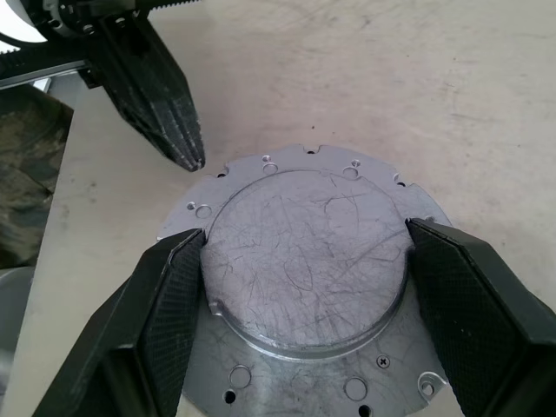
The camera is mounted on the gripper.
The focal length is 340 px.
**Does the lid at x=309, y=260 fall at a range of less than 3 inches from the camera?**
Nope.

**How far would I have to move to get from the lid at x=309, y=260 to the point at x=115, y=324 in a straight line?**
Estimated: 1.9 inches.

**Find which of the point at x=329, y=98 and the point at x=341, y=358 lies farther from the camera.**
the point at x=329, y=98

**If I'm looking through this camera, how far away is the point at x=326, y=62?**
8.5 inches from the camera.

